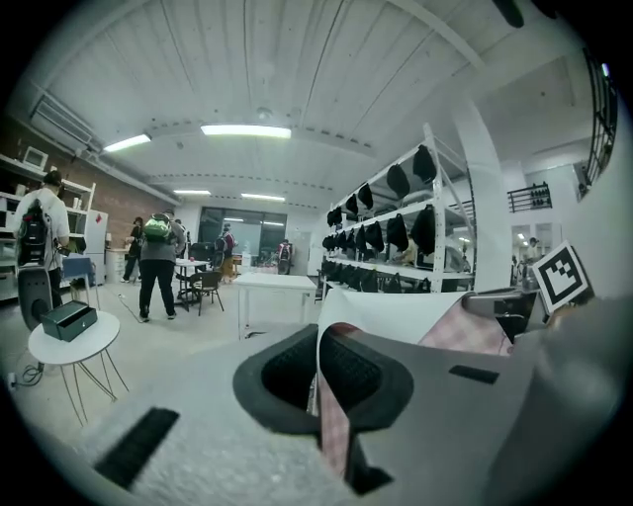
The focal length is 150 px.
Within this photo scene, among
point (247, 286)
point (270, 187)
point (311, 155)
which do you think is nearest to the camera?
point (247, 286)

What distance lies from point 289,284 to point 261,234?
11.856 ft

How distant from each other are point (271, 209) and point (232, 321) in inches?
141.71

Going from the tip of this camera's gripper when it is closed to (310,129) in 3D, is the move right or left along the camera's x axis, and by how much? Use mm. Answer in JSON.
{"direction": "left", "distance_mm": 98}

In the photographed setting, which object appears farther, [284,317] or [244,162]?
[244,162]

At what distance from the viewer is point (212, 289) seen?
75.10 inches

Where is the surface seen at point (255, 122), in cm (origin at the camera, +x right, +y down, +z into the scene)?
(-82.1, -178.9, 152.8)

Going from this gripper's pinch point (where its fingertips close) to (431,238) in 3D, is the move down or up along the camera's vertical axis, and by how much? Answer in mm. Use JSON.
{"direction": "up", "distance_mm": 137}

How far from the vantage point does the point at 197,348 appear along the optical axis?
111.8cm

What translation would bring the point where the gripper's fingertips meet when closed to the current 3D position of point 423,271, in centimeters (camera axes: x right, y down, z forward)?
(58.8, 4.2, 61.0)

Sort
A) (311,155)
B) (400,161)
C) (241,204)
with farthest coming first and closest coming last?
(241,204), (311,155), (400,161)

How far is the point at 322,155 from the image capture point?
2.318 m

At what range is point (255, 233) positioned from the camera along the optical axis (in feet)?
14.745

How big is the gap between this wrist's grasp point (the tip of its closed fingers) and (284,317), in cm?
238.5

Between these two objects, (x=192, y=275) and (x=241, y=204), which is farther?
(x=241, y=204)

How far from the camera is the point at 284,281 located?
143.0 cm

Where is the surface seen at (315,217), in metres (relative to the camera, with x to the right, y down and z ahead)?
(-0.051, -1.189, 4.761)

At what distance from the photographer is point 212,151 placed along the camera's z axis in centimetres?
207.5

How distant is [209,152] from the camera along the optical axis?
209.0cm

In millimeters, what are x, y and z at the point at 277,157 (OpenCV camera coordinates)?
(-724, -1795, 2424)

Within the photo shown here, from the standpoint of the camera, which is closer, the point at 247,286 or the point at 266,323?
the point at 247,286

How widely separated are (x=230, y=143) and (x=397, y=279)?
9.854 ft

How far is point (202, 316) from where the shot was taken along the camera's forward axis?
1734 mm

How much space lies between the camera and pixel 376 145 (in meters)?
1.867

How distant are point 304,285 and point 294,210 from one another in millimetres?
3719

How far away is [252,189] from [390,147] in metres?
3.142

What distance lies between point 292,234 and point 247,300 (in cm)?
318.2
